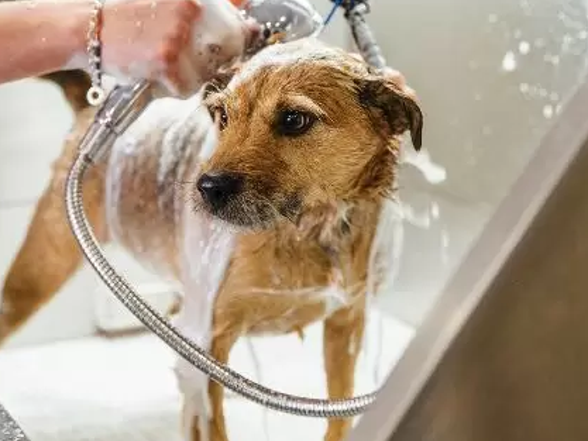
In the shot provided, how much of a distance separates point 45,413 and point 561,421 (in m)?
0.74

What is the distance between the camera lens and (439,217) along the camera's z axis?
1085 millimetres

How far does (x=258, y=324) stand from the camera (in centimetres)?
90

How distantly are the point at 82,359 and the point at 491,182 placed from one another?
1.75 feet

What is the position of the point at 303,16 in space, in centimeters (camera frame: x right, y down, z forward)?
(1, -17, 88)

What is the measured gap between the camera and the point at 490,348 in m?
0.39

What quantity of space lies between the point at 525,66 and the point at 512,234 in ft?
2.57

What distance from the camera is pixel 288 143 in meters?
0.80

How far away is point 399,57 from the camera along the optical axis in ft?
3.60

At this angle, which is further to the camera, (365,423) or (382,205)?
(382,205)

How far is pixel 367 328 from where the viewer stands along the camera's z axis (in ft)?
3.12

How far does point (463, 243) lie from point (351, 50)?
0.60 feet

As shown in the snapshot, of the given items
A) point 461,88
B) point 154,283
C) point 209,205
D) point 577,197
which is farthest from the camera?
point 461,88

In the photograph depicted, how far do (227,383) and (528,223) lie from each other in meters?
0.46

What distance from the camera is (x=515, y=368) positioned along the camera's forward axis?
395mm

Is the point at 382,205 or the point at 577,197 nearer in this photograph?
the point at 577,197

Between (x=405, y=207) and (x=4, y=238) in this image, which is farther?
(x=4, y=238)

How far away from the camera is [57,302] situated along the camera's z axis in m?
1.28

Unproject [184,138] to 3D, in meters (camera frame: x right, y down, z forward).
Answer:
(-0.10, -0.07, 0.95)

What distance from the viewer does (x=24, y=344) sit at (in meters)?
1.28

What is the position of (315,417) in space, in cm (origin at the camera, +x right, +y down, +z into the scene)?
(1, 14, 76)

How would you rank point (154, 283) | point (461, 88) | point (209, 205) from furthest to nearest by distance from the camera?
point (461, 88) > point (154, 283) > point (209, 205)

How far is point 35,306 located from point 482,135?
558 mm
